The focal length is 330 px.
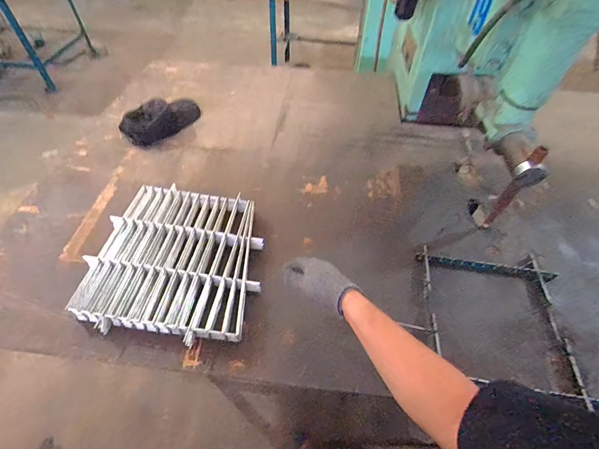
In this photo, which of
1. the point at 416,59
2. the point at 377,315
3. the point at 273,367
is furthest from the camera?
the point at 416,59

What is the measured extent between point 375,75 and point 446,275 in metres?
1.035

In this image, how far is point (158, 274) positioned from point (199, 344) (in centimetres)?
17.8

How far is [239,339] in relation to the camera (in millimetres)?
644

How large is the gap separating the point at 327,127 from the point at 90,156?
748mm

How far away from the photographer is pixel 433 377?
0.439 m

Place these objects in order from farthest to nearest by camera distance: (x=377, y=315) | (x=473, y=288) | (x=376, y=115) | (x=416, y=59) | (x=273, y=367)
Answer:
(x=376, y=115), (x=416, y=59), (x=473, y=288), (x=273, y=367), (x=377, y=315)

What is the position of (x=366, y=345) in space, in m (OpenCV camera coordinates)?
(0.104, 0.186, 0.504)

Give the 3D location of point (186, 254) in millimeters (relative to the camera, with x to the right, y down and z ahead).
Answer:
(-257, 68, 743)

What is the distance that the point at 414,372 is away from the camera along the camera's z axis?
45.3cm

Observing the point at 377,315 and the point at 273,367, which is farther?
the point at 273,367

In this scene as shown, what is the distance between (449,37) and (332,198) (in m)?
0.556

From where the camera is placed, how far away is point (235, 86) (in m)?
1.256

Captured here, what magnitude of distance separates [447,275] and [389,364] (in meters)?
0.367

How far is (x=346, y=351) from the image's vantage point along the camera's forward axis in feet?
2.169

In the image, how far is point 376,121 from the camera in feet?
3.889

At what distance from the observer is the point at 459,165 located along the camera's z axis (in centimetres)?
100.9

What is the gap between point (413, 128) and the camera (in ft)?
3.624

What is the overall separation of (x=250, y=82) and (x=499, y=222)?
3.269ft

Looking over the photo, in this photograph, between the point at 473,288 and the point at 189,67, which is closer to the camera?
the point at 473,288

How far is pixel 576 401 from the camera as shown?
1.921 feet

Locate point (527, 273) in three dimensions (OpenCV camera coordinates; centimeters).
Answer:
(52.6, 11.3, 75.3)

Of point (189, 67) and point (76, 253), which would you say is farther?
point (189, 67)
